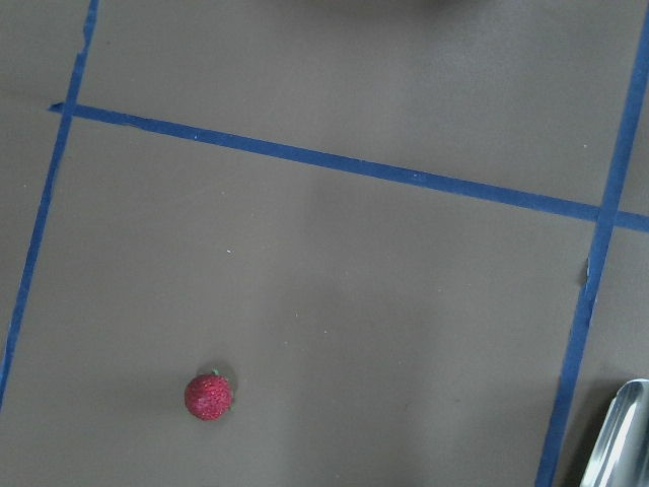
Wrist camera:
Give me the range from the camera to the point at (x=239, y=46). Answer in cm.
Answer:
34.6
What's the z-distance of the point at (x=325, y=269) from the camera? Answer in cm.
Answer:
32.8
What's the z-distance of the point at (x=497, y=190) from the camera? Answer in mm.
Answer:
308
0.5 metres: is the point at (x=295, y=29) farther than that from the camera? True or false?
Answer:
False.
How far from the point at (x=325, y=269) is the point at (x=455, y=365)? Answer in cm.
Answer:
10.8
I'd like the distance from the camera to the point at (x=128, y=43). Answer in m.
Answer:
0.364
